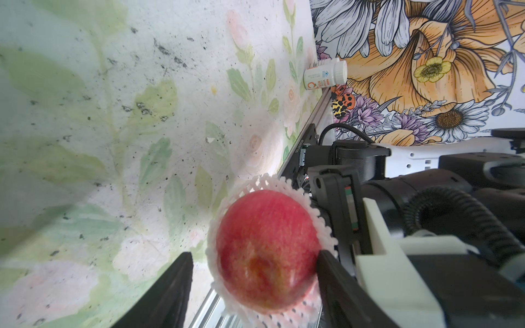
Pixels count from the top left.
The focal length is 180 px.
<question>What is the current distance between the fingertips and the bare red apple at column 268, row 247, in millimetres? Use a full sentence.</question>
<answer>The straight-line distance between the gripper tips and the bare red apple at column 268, row 247 is 19 mm.</answer>
